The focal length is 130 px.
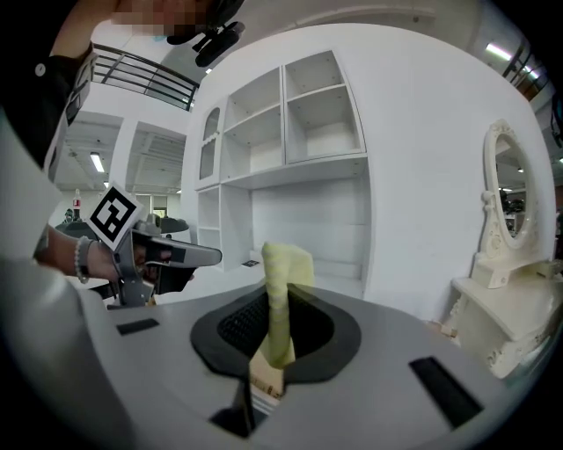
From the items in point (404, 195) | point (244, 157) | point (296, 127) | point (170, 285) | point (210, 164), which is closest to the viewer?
point (170, 285)

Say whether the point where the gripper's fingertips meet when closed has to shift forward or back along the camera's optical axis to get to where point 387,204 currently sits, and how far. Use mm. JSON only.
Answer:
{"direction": "forward", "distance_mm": 238}

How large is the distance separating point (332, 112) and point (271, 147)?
0.42 metres

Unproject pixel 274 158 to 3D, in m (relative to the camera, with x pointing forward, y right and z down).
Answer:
(0.787, -0.044, -0.390)

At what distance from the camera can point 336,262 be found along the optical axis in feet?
2.07

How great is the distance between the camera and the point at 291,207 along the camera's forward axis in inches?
30.21

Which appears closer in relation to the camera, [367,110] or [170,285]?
[170,285]

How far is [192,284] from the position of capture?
1.751ft

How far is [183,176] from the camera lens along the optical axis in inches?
60.74

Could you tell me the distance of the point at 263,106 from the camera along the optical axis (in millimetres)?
793

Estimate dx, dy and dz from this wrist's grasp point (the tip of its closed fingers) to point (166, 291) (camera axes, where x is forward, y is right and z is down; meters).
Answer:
(0.058, -0.185, 0.065)

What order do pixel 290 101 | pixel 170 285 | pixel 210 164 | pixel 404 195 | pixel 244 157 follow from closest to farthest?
pixel 170 285
pixel 404 195
pixel 290 101
pixel 210 164
pixel 244 157

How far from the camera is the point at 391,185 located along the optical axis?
34.4cm

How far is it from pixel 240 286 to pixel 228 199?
0.47m

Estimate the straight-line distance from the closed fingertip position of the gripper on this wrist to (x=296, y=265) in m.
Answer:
0.03

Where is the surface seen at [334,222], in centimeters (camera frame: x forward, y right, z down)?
(65.0, 27.0, 1.1)

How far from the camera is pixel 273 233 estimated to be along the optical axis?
836 millimetres

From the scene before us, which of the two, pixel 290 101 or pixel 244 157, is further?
pixel 244 157

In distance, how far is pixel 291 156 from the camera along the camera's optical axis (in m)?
0.50

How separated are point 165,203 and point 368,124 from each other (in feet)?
24.18

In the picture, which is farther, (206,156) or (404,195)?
(206,156)

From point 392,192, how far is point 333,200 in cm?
31.6

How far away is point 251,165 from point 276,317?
0.94m

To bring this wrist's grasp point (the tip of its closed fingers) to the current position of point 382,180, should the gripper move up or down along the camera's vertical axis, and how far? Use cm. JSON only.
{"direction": "up", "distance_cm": 17.8}

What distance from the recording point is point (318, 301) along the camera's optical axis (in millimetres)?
73

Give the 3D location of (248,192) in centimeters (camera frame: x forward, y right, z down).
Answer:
(87.9, -22.9, -19.6)

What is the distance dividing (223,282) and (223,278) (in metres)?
0.05
